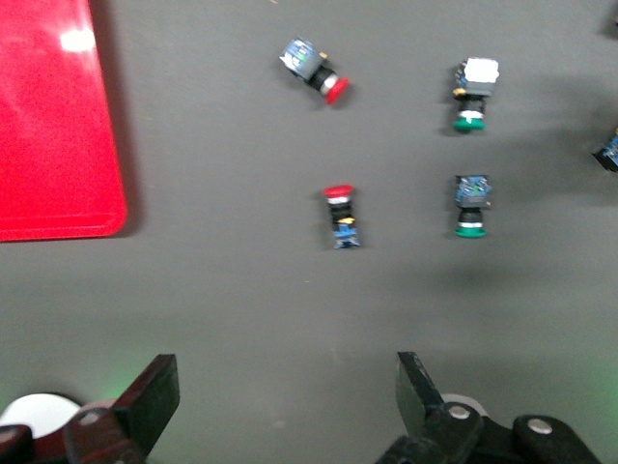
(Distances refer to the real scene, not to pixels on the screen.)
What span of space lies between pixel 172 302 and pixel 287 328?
0.557 ft

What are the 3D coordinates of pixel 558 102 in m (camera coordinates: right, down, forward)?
(0.305, -0.164, 0.458)

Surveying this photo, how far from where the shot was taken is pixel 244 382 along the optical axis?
56.9 cm

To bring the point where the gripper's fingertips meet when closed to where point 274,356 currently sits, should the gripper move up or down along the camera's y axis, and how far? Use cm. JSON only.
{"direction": "down", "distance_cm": 11.6}

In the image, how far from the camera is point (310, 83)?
1.462ft

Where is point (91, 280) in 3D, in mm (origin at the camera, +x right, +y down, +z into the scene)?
(-316, 64, 532)

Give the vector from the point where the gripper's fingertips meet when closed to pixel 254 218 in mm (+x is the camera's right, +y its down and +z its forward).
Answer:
(-67, -85, 342)

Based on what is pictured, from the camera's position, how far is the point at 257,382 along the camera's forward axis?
0.57m

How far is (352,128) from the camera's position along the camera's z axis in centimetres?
47.4

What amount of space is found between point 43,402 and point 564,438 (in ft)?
2.28

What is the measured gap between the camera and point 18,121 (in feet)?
1.57

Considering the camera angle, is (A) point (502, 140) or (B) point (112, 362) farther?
(B) point (112, 362)

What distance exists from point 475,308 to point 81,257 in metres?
0.56

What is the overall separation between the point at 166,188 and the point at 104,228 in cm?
9.5

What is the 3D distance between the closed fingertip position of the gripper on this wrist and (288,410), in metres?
0.47

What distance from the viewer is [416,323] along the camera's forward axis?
53.8 cm

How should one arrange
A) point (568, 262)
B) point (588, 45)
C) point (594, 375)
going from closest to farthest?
point (588, 45) < point (568, 262) < point (594, 375)

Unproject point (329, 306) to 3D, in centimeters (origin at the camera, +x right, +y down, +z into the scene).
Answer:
(2.5, 10.1, 53.5)

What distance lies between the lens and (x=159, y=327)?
0.55 metres

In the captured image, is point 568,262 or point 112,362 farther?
point 112,362

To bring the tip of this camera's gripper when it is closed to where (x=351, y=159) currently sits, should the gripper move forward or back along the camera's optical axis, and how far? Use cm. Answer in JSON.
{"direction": "forward", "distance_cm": 31.9}

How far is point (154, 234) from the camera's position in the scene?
20.19 inches

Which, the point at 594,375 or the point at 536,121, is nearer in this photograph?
the point at 536,121

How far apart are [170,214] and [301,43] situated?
10.76 inches

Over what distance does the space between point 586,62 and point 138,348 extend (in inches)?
27.90

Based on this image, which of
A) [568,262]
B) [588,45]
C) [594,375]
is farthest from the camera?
[594,375]

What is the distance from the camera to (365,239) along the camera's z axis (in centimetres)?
50.9
